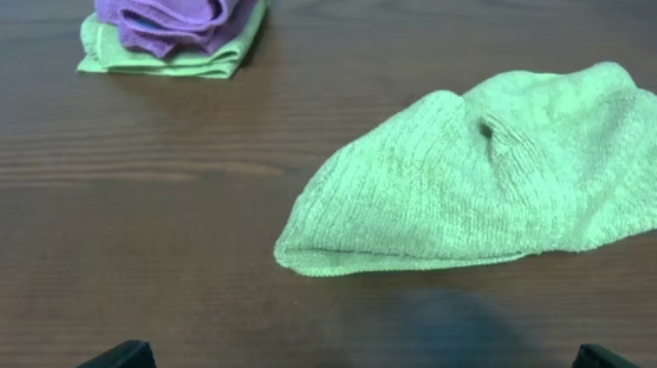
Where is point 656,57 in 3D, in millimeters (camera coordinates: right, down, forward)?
(292, -113, 386)

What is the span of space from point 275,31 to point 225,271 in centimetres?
29.0

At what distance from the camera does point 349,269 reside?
0.255 meters

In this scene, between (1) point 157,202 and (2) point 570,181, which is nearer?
(2) point 570,181

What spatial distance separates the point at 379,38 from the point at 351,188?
237 millimetres

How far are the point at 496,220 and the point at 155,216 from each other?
0.703 feet

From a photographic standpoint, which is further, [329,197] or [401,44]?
[401,44]

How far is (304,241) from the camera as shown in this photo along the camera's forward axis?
0.257 metres

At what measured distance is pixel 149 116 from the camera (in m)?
0.379

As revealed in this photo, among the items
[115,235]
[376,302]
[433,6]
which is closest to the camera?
[376,302]

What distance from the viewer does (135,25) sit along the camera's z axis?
1.258ft

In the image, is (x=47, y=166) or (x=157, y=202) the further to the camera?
(x=47, y=166)

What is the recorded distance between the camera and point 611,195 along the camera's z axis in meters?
0.273

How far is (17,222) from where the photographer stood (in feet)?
1.008

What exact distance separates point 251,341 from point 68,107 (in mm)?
287

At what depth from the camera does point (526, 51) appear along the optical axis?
1.336 ft

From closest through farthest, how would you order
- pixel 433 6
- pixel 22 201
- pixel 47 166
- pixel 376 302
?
pixel 376 302 < pixel 22 201 < pixel 47 166 < pixel 433 6

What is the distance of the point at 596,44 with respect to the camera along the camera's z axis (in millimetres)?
408

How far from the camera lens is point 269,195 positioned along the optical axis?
0.306 meters

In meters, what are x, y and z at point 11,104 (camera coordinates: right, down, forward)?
(-0.275, -0.069, 0.410)

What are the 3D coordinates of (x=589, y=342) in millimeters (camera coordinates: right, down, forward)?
(132, 80, 215)

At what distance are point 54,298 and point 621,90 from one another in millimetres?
391

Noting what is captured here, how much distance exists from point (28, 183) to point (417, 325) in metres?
0.291
